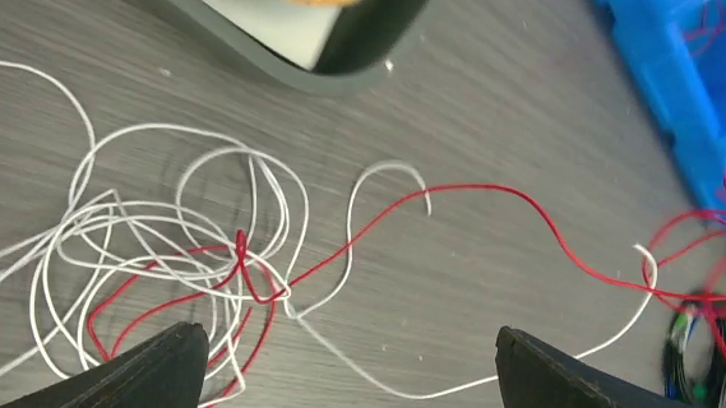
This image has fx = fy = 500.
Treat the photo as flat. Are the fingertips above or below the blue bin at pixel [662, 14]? Below
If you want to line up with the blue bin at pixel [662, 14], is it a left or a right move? Right
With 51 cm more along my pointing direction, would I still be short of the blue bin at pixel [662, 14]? No
